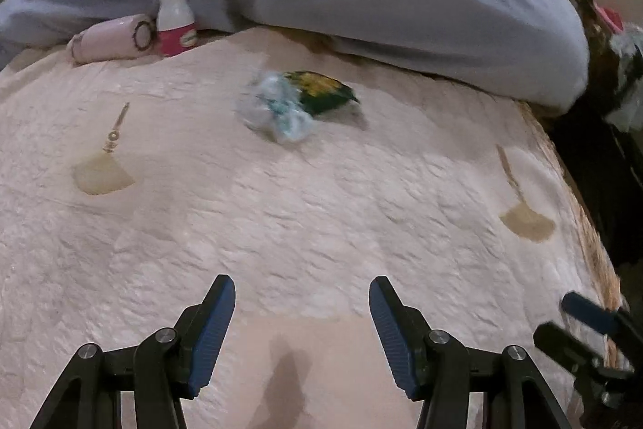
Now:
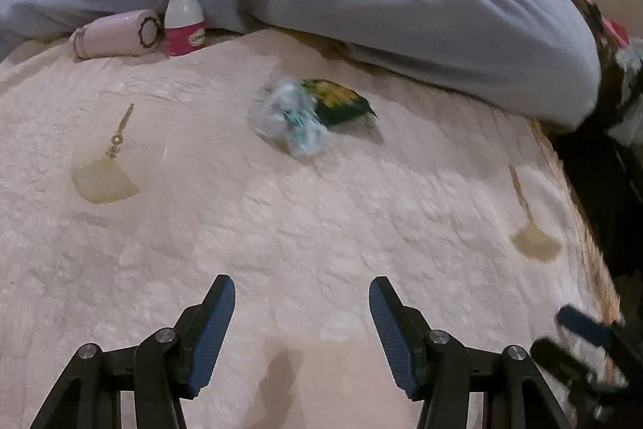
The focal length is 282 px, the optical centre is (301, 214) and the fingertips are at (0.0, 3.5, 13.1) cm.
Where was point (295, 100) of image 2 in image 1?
[279, 90]
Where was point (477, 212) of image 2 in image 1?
[464, 192]
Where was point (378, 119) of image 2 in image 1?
[363, 106]
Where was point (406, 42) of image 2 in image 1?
[387, 31]
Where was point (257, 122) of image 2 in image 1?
[244, 113]
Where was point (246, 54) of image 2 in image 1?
[236, 52]
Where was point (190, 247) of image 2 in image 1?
[180, 230]
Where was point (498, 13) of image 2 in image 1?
out of view
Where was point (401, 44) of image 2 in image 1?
[383, 34]
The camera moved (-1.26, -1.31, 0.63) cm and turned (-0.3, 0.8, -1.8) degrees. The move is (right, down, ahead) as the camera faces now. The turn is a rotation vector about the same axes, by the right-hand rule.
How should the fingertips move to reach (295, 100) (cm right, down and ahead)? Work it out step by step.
In image 1: (279, 90)
Lens distortion: too large to triangulate
Depth ≈ 20.3 cm
Right of the camera ≈ -0.4 cm
Down from the camera ≈ -8.7 cm
From the fingertips = (right, down, depth) − fingertips = (-0.4, -8.7, 20.3) − (0.0, 3.5, 13.1) = (-0.4, -12.2, 7.2) cm
Would closing now pinch that exact spot? no
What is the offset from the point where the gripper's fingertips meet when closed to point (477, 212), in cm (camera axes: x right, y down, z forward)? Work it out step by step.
In image 1: (464, 192)
Lens distortion: too large to triangulate
Depth ≈ 19.8 cm
Right of the camera ≈ 14.4 cm
Down from the camera ≈ -0.2 cm
From the fingertips = (right, down, depth) − fingertips = (14.4, -0.2, 19.8) − (0.0, 3.5, 13.1) = (14.4, -3.7, 6.7) cm
Would closing now pinch that exact spot? no
